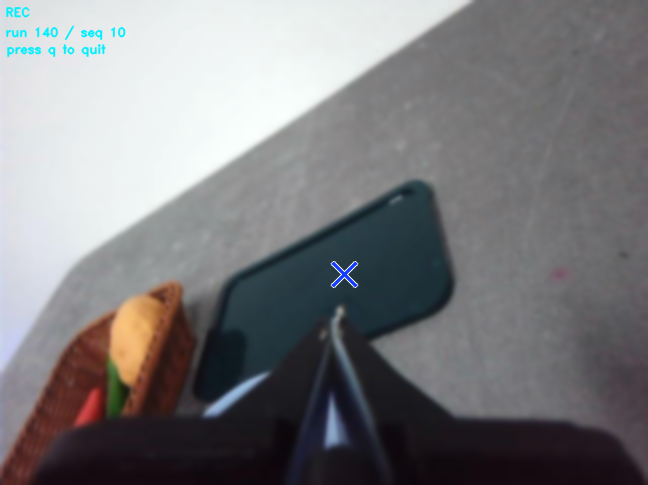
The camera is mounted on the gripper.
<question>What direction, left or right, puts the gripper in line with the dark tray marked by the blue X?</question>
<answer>Right</answer>
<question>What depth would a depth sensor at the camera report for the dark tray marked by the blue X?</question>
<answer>41.6 centimeters</answer>
